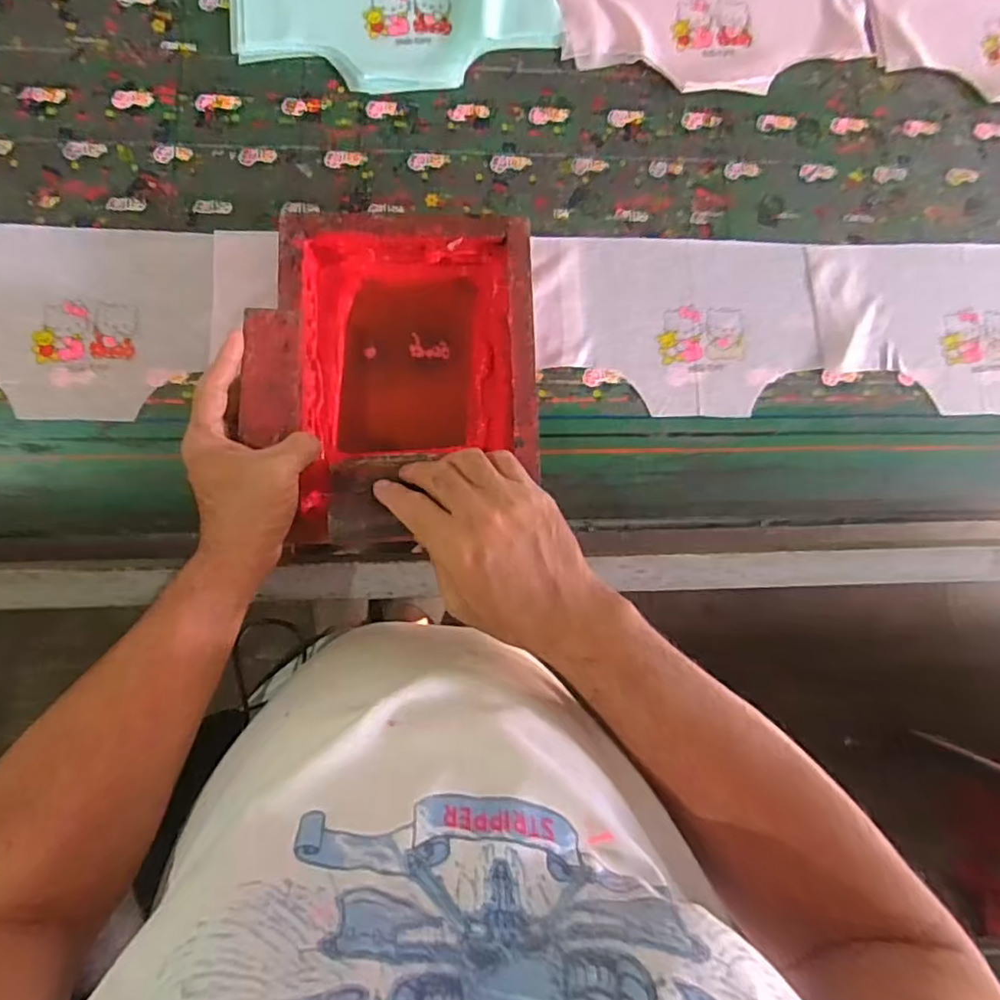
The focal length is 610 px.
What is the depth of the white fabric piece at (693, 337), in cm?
55.2
